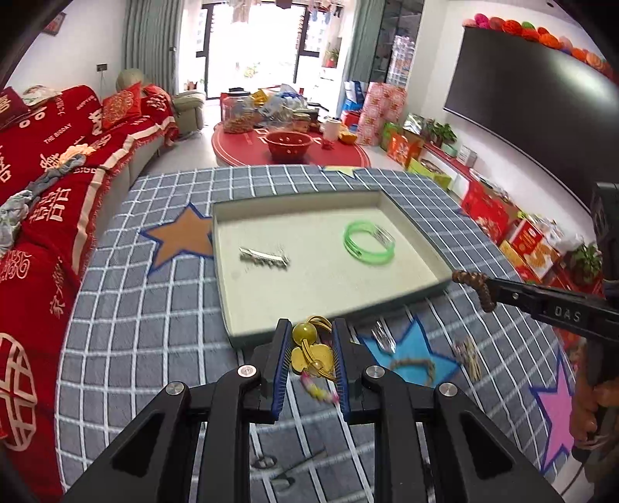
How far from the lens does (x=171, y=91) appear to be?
207.4cm

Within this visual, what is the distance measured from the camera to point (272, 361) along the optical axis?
0.267 ft

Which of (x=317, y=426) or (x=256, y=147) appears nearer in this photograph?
(x=317, y=426)

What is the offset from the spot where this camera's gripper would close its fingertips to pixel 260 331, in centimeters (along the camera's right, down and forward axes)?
(-4.4, 2.2, 6.4)

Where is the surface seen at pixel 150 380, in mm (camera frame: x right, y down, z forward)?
(-156, 112, 171)

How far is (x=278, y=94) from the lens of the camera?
3.820ft

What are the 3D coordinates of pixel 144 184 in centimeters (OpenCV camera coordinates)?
(-35.5, -17.0, 39.3)

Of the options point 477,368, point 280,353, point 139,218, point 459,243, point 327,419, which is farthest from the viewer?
point 459,243

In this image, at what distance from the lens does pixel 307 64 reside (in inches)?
133.61

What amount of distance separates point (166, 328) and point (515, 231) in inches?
69.35

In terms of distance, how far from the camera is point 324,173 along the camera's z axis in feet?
1.631

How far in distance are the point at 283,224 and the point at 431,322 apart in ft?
0.798

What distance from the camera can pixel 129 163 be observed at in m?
1.003

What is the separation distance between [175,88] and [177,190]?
3115 millimetres

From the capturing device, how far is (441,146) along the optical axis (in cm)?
193.6

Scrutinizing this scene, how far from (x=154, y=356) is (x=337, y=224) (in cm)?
30.6

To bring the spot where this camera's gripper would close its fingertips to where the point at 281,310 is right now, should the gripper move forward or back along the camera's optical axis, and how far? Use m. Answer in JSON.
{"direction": "forward", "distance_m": 0.118}

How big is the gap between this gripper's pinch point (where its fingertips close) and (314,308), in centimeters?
12.6

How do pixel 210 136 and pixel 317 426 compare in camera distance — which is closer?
pixel 317 426

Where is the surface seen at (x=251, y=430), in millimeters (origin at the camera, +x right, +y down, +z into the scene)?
(-52, 141, 162)

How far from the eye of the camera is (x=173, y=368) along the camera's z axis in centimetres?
18.6

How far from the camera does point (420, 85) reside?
1.924 meters

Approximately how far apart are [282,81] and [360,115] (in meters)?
2.508

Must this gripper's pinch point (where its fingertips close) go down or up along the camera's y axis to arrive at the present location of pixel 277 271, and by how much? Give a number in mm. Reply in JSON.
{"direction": "up", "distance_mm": 27}

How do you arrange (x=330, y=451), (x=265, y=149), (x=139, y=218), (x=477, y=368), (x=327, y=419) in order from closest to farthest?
(x=330, y=451) < (x=327, y=419) < (x=477, y=368) < (x=139, y=218) < (x=265, y=149)

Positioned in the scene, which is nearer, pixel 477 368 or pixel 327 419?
pixel 327 419

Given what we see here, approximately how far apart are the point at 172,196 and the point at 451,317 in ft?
1.624
